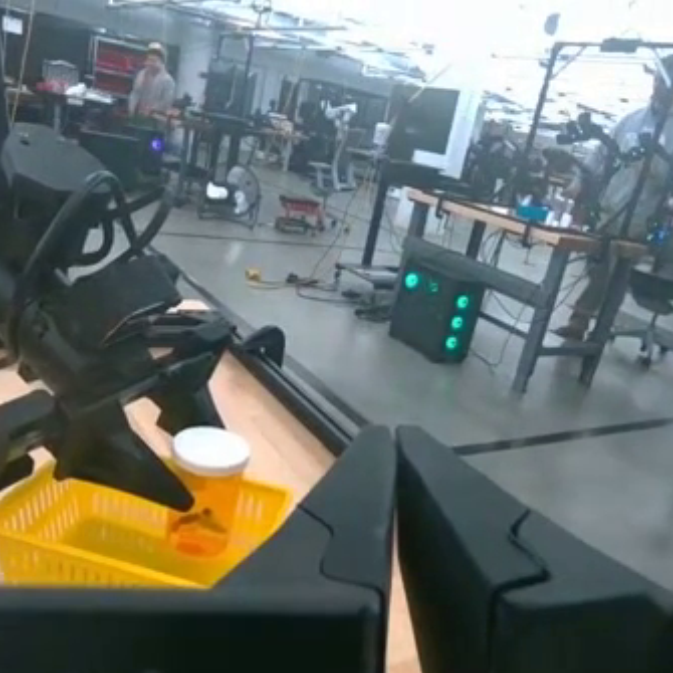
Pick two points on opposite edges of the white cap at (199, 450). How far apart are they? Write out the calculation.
Physical size: about 4.8 cm
Opposite edges: (171, 447), (249, 456)
Size in the image = sqrt((249 - 171)^2 + (456 - 447)^2) = 79 px
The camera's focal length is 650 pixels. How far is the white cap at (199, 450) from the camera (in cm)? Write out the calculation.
Depth = focal length * physical size / size in the image = 650 * 4.8 / 79 = 39.5 cm
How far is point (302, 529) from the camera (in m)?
0.069
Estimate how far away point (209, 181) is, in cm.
474.8
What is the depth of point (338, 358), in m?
3.466
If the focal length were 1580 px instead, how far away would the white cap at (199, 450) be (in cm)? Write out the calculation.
Depth = focal length * physical size / size in the image = 1580 * 4.8 / 79 = 96.0 cm
